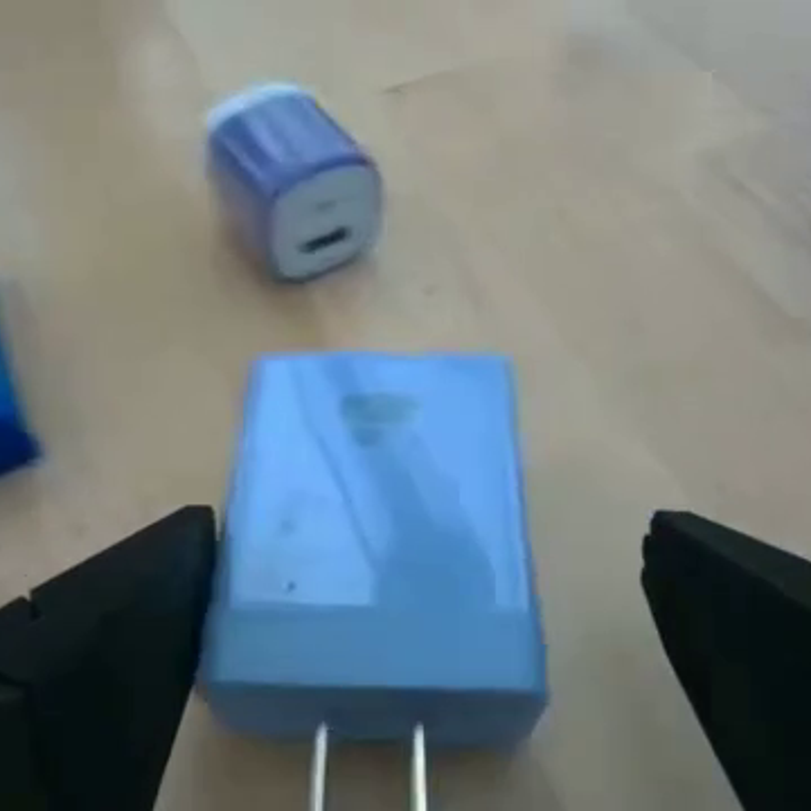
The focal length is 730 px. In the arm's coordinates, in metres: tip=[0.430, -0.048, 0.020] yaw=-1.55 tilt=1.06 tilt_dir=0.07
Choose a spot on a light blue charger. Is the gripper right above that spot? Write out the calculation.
Light blue charger: pixel (379, 541)
Where the gripper would land: (425, 530)
Offset right in the picture ~ -0.006 m
Offset up in the picture ~ -0.006 m
Picture right, in the arm's axes = (cos(yaw), sin(yaw)) = (cos(-1.55), sin(-1.55)) = (0.021, -1.000)
Picture up, in the arm's axes = (-sin(yaw), cos(yaw)) = (1.000, 0.021)
Move = offset right * picture right + offset up * picture up = -0.006 * (0.021, -1.000) + (-0.006) * (1.000, 0.021) = (-0.006, 0.006) m
Target = tip + move = (0.430, -0.048) + (-0.006, 0.006) = (0.424, -0.042) m
Distance to move = sqrt((-0.006)**2 + 0.006**2) = 0.008 m
Lined up (within 0.02 m)? 0.008 < 0.02, so yes
